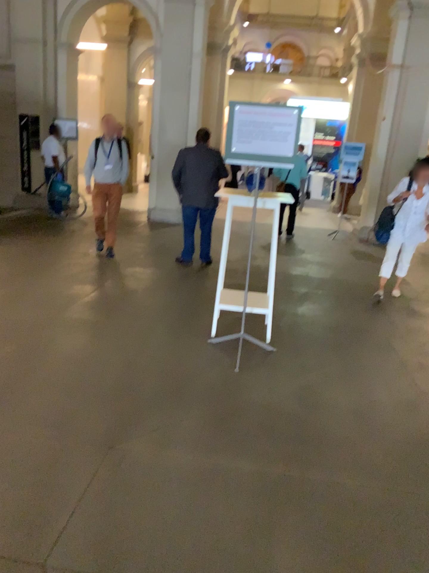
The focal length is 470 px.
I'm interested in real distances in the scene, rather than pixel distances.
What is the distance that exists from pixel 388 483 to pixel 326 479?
0.31 metres

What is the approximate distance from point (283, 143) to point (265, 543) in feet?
7.87

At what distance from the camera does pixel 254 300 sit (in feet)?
13.5

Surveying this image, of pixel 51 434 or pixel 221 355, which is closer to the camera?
pixel 51 434

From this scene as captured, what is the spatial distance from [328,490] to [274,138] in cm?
218

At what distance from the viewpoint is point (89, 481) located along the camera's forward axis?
215cm

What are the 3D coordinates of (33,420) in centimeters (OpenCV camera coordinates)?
(-98, 73, 256)

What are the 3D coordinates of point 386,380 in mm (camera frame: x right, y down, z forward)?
(1234, 689, 3412)

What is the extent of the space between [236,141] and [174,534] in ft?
7.94

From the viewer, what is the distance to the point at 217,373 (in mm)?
3279

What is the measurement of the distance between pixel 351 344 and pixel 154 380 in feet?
5.86

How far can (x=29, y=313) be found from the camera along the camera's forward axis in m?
4.03

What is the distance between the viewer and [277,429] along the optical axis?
8.77 feet

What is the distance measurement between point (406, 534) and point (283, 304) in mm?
3016

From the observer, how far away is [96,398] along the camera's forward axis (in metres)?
2.83

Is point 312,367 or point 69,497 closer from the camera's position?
point 69,497

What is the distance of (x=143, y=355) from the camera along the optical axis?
11.3 feet

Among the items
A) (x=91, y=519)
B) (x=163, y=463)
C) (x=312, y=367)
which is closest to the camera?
(x=91, y=519)

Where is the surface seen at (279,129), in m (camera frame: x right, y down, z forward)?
(0.43, -1.04, 3.19)

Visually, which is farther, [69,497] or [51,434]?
[51,434]

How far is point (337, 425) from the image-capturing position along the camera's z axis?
2.77 metres

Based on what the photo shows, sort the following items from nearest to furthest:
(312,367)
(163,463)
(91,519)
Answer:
(91,519) → (163,463) → (312,367)

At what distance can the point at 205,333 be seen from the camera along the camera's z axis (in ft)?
13.1
